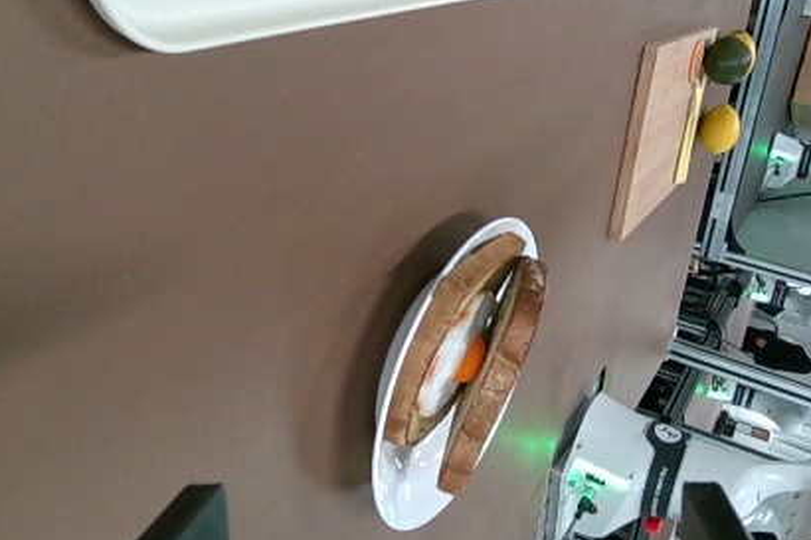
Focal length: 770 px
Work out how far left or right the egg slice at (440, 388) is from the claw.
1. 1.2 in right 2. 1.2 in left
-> 2
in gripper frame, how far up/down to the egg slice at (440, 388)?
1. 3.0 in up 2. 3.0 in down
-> 2
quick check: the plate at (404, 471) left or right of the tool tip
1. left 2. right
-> 1
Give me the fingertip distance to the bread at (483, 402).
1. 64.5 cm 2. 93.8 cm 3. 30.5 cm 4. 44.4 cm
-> 3
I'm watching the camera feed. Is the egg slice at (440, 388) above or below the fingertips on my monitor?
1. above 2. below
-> 1
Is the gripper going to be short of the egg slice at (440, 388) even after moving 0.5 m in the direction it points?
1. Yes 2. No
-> 2
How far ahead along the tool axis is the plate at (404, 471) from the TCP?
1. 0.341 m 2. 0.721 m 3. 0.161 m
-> 1
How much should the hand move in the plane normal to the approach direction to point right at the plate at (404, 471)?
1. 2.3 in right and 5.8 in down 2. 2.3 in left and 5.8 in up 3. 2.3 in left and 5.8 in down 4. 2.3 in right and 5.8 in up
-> 3
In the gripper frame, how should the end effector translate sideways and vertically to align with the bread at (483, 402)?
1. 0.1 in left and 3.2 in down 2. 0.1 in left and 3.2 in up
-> 1
